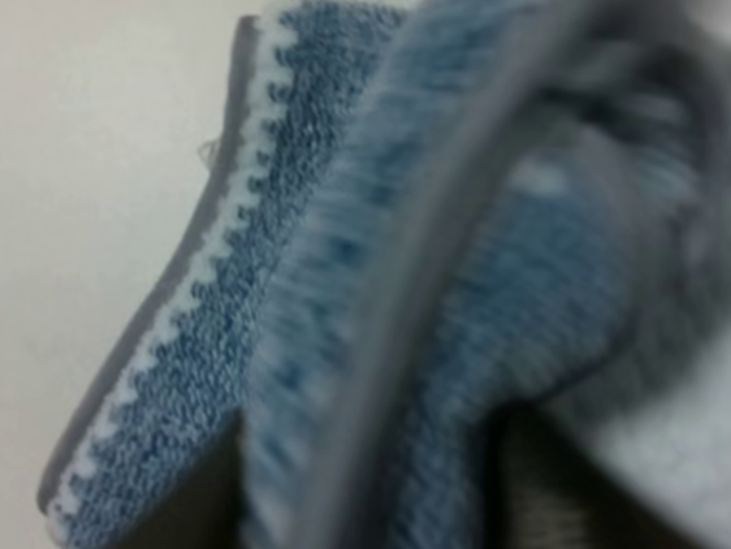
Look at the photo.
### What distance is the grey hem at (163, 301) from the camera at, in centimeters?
18

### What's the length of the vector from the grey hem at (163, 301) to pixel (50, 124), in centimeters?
7

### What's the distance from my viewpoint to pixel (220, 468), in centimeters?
10

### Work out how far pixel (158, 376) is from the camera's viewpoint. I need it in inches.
7

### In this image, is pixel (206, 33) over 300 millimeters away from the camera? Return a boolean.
False

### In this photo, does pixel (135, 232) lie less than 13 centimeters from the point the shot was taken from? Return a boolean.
False

